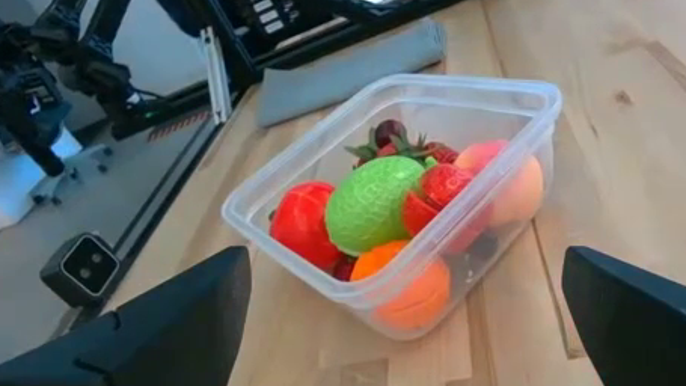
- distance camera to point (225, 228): 45 centimetres
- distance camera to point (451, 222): 24 centimetres
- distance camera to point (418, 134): 40 centimetres
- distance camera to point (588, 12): 47 centimetres
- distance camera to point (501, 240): 28 centimetres
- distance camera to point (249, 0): 74 centimetres
